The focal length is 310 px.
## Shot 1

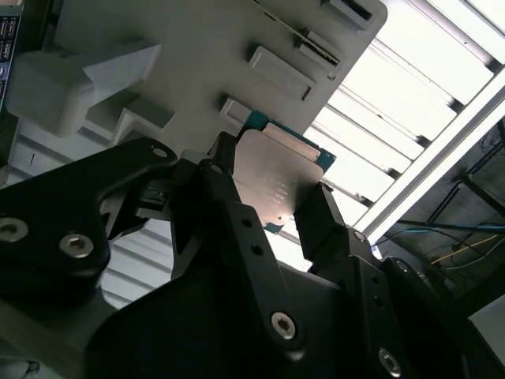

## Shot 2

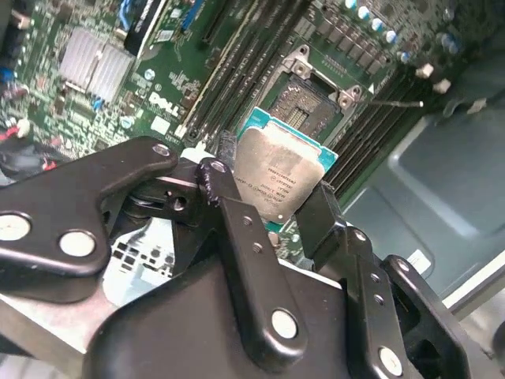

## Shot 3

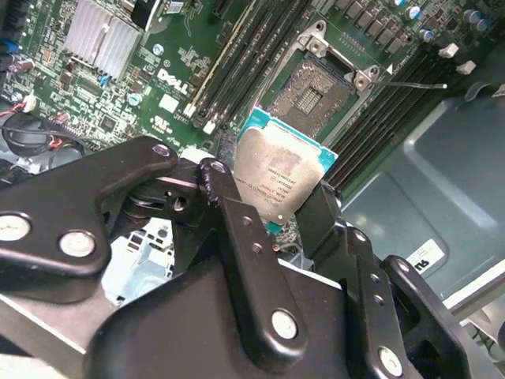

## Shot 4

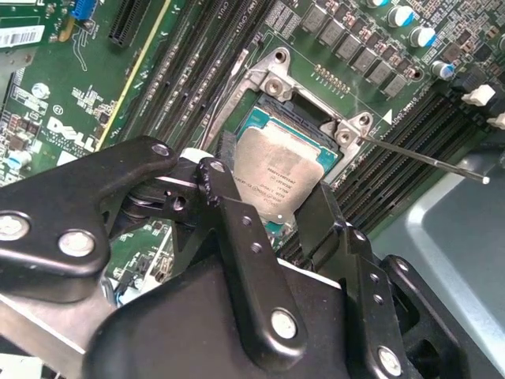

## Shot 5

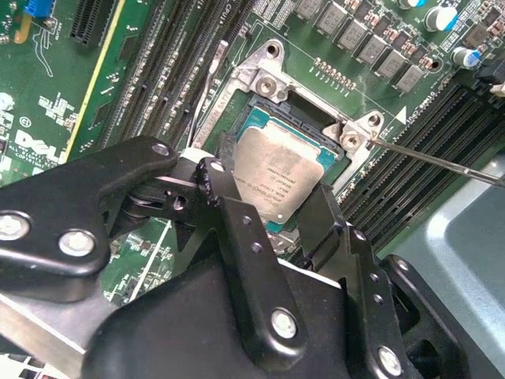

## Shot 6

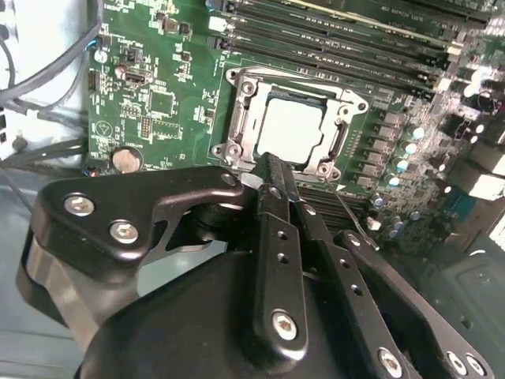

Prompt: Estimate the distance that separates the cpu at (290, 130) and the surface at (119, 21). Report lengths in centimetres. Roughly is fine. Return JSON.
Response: {"value_cm": 13}

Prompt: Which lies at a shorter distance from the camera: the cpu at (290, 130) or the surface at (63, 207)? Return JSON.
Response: {"value": "surface at (63, 207)"}

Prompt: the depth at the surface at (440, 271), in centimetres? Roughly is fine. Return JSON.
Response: {"value_cm": 24}

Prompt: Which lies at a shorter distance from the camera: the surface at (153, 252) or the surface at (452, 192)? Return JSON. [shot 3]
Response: {"value": "surface at (452, 192)"}

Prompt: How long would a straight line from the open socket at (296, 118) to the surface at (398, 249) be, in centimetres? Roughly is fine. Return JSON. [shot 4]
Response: {"value_cm": 10}

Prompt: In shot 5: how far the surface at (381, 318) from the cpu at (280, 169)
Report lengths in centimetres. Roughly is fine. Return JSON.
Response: {"value_cm": 8}

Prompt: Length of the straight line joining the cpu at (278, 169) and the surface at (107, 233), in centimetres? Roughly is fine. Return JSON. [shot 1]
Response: {"value_cm": 8}

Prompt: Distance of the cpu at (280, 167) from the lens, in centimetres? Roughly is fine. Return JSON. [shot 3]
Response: {"value_cm": 14}

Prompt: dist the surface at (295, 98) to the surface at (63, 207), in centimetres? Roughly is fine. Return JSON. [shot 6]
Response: {"value_cm": 18}

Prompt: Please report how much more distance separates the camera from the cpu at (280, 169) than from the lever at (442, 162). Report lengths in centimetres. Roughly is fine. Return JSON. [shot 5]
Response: {"value_cm": 4}

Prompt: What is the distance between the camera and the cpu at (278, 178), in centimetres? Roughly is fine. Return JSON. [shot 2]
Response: {"value_cm": 14}

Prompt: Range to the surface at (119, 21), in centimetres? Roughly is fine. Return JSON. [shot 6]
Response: {"value_cm": 20}

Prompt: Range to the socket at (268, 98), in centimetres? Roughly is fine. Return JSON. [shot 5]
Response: {"value_cm": 14}

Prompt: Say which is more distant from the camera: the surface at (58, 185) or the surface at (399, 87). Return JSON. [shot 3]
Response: {"value": "surface at (399, 87)"}

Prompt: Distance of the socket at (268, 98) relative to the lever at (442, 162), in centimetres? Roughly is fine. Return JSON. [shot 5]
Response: {"value_cm": 7}

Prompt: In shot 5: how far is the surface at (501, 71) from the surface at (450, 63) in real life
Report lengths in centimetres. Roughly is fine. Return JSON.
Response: {"value_cm": 2}

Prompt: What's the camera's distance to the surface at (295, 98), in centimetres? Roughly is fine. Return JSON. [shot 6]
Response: {"value_cm": 22}

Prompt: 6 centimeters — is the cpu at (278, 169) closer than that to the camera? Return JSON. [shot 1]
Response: {"value": false}

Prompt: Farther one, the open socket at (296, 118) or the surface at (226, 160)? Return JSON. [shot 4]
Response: {"value": "open socket at (296, 118)"}

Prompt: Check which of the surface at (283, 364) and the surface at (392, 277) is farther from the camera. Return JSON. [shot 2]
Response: {"value": "surface at (392, 277)"}

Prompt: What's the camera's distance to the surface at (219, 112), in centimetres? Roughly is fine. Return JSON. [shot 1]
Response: {"value_cm": 27}

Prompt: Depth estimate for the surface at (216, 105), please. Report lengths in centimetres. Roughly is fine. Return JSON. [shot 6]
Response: {"value_cm": 23}

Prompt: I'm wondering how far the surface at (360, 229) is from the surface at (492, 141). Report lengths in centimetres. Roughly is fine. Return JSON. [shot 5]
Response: {"value_cm": 8}

